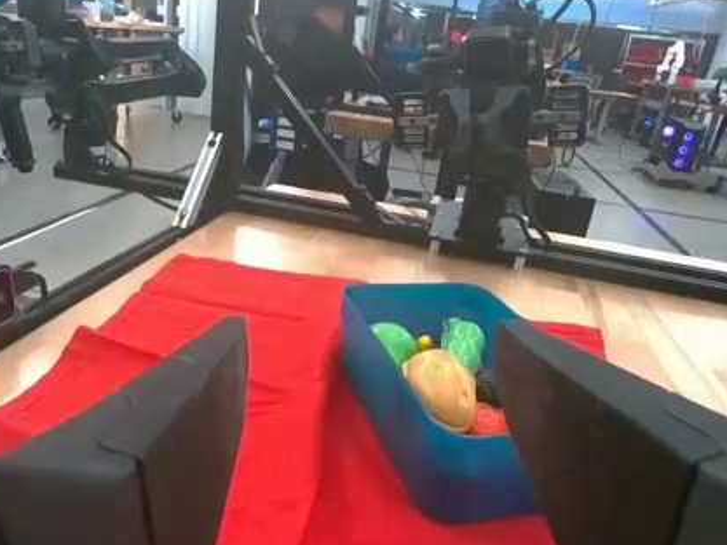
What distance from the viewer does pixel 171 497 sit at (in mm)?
65

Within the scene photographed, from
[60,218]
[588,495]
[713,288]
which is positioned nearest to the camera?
[588,495]

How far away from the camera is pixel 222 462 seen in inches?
3.50

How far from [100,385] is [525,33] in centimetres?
51.5

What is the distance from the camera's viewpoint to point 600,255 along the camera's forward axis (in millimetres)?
795

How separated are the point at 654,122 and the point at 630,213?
126.4 centimetres

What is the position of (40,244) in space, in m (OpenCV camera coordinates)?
(-1.581, -0.136, 2.606)

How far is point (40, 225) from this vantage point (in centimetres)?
281.0

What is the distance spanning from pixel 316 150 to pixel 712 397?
1.677ft

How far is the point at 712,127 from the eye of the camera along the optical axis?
187.68 inches

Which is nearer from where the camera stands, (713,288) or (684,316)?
(684,316)

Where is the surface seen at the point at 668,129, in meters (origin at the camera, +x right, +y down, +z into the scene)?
(2.478, -1.174, 4.816)

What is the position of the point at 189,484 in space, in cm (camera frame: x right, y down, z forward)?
(-2.3, 2.8, 7.2)

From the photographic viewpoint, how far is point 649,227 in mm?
3738

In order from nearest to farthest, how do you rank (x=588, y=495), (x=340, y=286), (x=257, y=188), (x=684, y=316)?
(x=588, y=495), (x=340, y=286), (x=684, y=316), (x=257, y=188)

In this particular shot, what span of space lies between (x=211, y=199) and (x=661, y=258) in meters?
0.635

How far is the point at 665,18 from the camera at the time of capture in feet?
15.016

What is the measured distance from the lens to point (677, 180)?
16.102 feet

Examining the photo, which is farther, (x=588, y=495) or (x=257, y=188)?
(x=257, y=188)

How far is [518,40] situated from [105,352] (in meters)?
0.481

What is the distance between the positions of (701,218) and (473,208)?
4077 millimetres

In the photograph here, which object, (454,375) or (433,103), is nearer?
(454,375)

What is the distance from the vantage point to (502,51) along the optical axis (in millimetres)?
561
